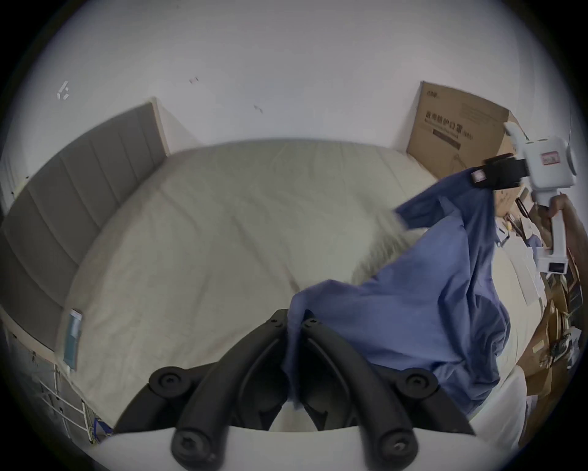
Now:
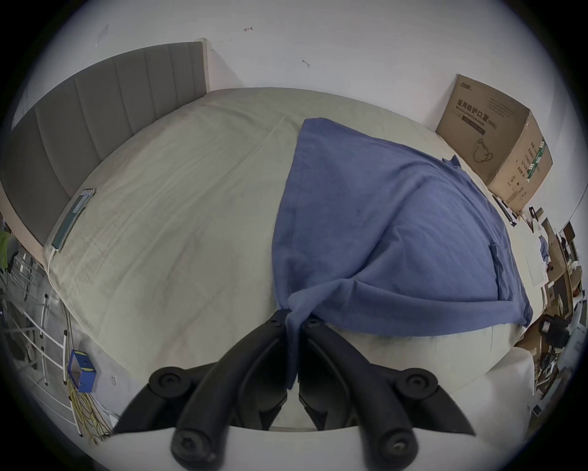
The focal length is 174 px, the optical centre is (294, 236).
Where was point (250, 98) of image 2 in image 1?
[202, 172]
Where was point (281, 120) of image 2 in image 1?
[226, 220]
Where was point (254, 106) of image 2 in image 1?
[203, 191]
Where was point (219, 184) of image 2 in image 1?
[177, 342]
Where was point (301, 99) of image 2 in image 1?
[254, 164]
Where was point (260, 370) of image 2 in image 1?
on the gripper
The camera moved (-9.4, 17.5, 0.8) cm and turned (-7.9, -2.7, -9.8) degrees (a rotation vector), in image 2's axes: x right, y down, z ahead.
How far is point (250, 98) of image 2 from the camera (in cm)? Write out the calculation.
Same point in image 1: (202, 172)
Lens distortion: too large to triangulate
Estimated depth: about 53.9 cm
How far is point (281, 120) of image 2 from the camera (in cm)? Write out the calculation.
Same point in image 1: (226, 220)
Lens distortion: too large to triangulate
Estimated depth: about 37.4 cm
